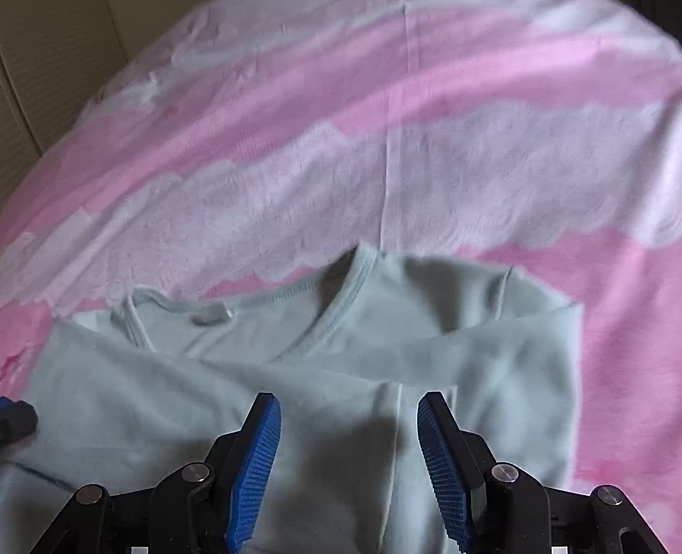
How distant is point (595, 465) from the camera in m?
0.105

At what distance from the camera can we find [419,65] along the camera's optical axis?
329mm

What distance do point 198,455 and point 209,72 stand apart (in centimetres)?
50.8

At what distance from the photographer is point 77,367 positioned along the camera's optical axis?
0.201 meters

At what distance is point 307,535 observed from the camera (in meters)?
0.114

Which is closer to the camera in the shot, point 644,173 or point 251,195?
point 644,173

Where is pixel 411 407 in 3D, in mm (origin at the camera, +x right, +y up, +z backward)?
(28, -52, -141)

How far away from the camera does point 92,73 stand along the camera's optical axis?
1478 millimetres

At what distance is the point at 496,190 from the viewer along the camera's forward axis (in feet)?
0.647

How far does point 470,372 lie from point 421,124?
0.185 meters

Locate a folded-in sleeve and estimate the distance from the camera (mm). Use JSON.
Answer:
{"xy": [403, 466], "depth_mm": 126}

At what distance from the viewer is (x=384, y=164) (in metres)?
0.240

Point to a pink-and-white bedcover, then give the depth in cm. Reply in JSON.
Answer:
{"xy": [464, 126], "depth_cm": 23.5}

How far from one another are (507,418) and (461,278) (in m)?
0.065

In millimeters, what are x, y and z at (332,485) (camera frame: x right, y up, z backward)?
(-3, -79, -126)

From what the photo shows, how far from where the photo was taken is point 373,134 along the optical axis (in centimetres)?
26.0

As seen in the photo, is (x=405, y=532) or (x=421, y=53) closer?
(x=405, y=532)

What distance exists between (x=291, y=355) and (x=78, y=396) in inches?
5.78

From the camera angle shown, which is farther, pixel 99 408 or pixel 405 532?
pixel 99 408
